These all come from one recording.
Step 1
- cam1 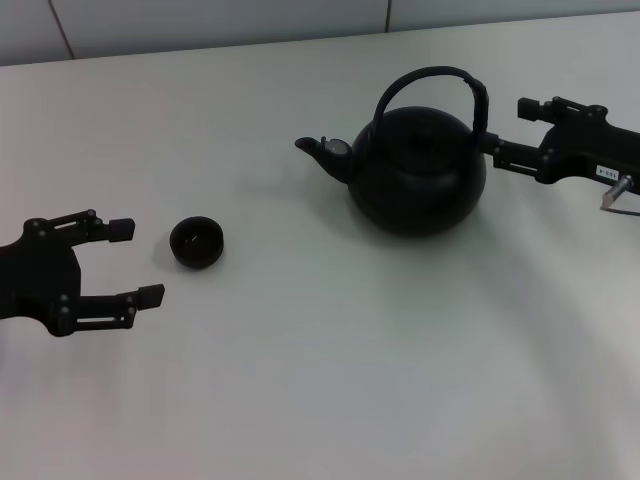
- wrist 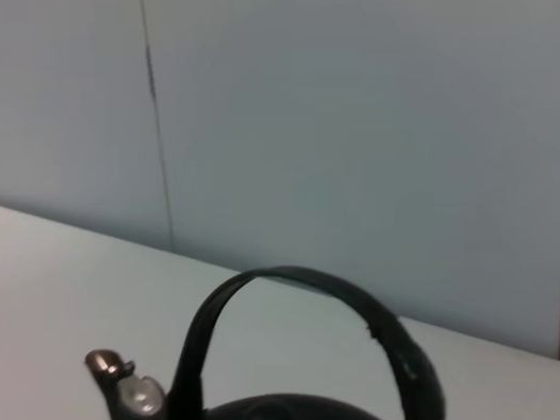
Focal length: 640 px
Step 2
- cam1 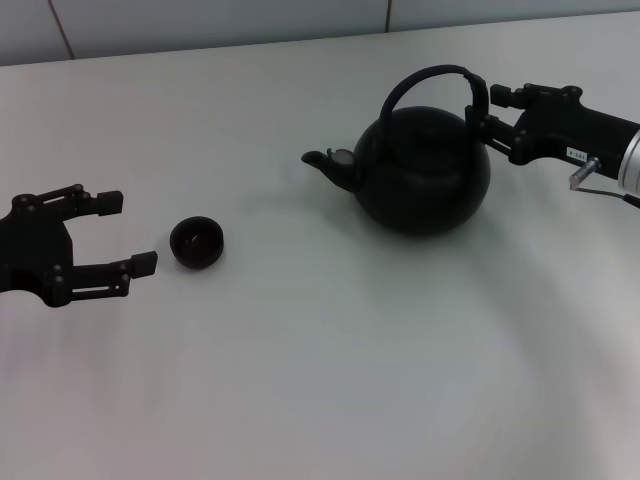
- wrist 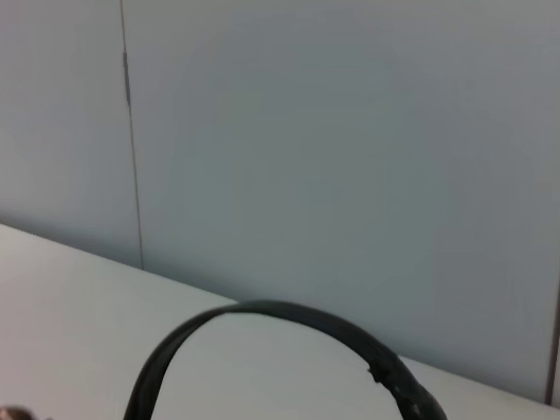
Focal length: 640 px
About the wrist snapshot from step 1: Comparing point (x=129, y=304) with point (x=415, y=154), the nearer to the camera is point (x=415, y=154).
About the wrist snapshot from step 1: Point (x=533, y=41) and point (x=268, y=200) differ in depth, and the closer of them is point (x=533, y=41).
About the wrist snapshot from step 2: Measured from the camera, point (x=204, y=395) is 17 inches away.
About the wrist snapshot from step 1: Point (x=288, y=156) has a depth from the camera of 22 inches.
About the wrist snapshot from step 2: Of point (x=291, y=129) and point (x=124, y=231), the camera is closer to point (x=291, y=129).
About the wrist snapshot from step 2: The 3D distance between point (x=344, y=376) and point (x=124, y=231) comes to 12 inches.
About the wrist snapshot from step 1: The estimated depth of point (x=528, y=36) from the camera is 16 inches.
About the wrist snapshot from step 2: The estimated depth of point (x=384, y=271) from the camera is 19 inches.
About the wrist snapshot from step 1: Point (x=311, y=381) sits 17 inches from the camera.
